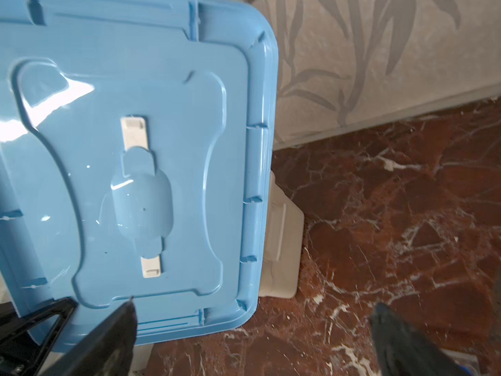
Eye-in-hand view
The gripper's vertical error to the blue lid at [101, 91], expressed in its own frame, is 62 millimetres up.
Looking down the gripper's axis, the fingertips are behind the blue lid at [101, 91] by 134 millimetres.
